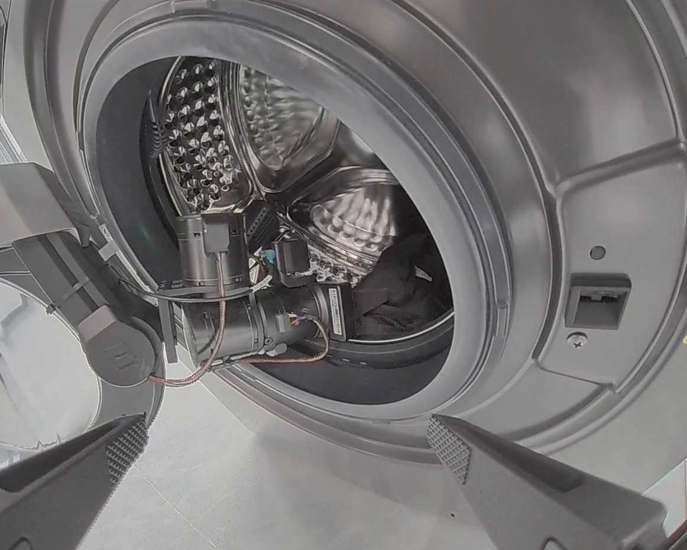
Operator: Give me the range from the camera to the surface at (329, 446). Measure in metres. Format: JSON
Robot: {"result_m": 0.361}
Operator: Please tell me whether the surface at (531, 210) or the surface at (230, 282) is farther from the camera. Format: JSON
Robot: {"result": "surface at (230, 282)"}
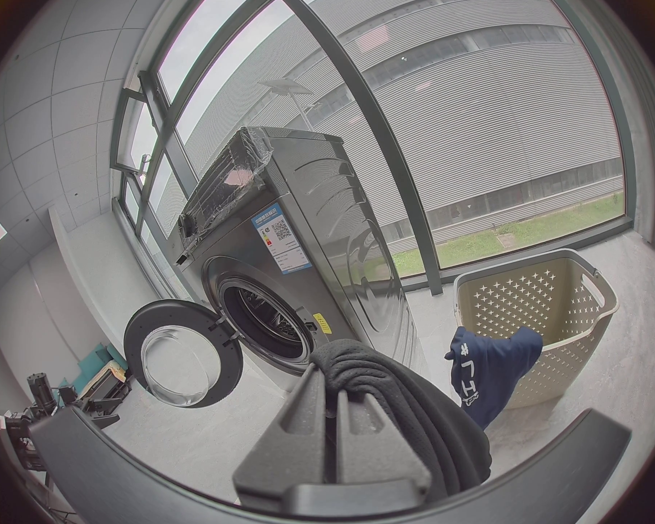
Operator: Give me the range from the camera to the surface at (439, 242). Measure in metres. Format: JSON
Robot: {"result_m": 0.936}
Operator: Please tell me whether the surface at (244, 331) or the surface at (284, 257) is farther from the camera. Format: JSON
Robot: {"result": "surface at (244, 331)"}
